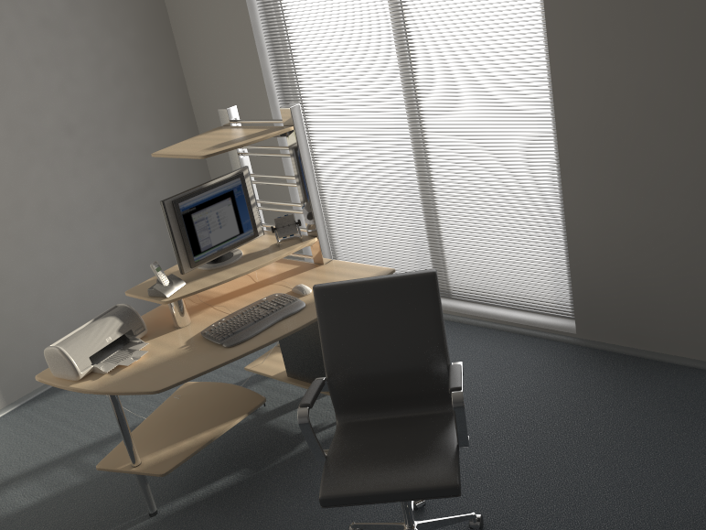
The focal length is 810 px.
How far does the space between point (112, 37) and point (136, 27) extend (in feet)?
0.67

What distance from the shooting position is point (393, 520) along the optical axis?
3.42 meters

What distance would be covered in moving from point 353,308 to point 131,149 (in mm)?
2876

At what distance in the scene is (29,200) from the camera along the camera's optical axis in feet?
16.1

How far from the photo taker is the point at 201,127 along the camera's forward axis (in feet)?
19.0

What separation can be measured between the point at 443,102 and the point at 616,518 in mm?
2317

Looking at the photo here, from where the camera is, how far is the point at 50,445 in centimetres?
449

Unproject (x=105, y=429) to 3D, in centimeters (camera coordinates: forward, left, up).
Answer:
(453, 138, -92)

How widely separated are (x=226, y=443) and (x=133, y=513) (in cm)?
59

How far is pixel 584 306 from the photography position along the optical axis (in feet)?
14.2

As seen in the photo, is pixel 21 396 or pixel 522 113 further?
pixel 21 396

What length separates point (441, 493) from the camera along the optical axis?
274 centimetres

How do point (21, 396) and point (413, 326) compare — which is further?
point (21, 396)

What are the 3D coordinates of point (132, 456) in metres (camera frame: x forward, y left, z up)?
(3.61, 0.98, -0.85)

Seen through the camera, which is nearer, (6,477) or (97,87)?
(6,477)

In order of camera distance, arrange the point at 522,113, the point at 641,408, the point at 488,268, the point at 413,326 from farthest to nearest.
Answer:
the point at 488,268 → the point at 522,113 → the point at 641,408 → the point at 413,326

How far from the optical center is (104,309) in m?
5.40

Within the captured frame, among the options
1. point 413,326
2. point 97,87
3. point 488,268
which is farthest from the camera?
point 97,87

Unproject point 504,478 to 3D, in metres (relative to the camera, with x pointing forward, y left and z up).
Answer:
(3.53, -0.65, -0.92)

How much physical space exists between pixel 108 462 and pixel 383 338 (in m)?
1.50

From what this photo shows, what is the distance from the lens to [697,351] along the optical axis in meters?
4.02

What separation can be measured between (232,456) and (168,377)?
86 centimetres

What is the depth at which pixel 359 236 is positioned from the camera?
17.4 ft
